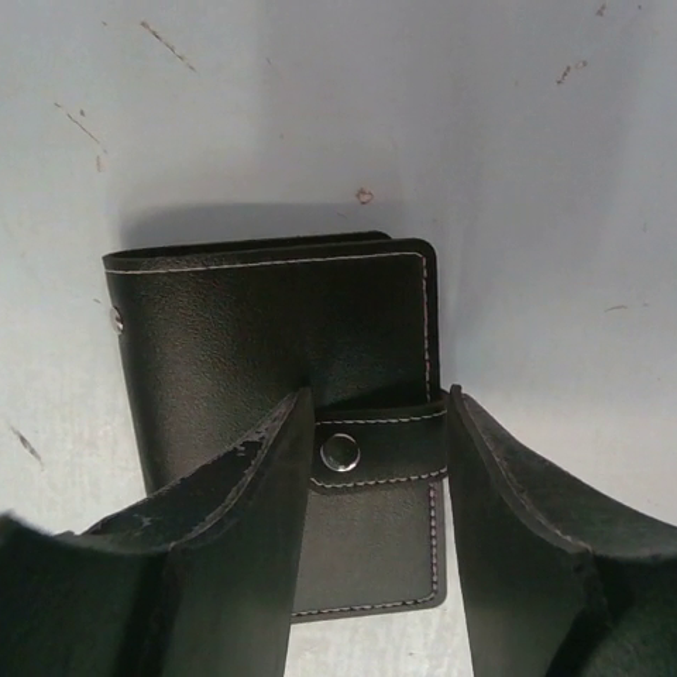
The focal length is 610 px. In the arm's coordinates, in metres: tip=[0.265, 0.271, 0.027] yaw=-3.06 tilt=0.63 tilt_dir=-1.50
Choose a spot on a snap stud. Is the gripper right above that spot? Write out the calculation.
Snap stud: pixel (342, 453)
Spot straight below the gripper: (378, 401)
Error right in the picture ≈ -0.009 m
Error up in the picture ≈ -0.013 m
Picture right, in the arm's axes = (cos(yaw), sin(yaw)) = (cos(-3.06), sin(-3.06)) = (-0.997, -0.082)
Picture up, in the arm's axes = (-sin(yaw), cos(yaw)) = (0.082, -0.997)
Move = error right · picture right + error up · picture up = -0.009 · (-0.997, -0.082) + (-0.013) · (0.082, -0.997) = (0.008, 0.014) m
Target = tip + move = (0.265, 0.271) + (0.008, 0.014) = (0.273, 0.285) m
Distance to move = √(0.008² + 0.014²) = 0.016 m
Lined up (within 0.02 m)? 0.016 < 0.02, so yes
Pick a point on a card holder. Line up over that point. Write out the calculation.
Card holder: pixel (261, 339)
Spot straight below the gripper: (378, 401)
Error right in the picture ≈ -0.029 m
Error up in the picture ≈ 0.015 m
Picture right, in the arm's axes = (cos(yaw), sin(yaw)) = (cos(-3.06), sin(-3.06)) = (-0.997, -0.082)
Picture up, in the arm's axes = (-sin(yaw), cos(yaw)) = (0.082, -0.997)
Move = error right · picture right + error up · picture up = -0.029 · (-0.997, -0.082) + 0.015 · (0.082, -0.997) = (0.030, -0.013) m
Target = tip + move = (0.265, 0.271) + (0.030, -0.013) = (0.295, 0.258) m
Distance to move = √(0.030² + (-0.013)²) = 0.033 m
Already lined up (within 0.02 m)? 0.033 ≥ 0.02, so no
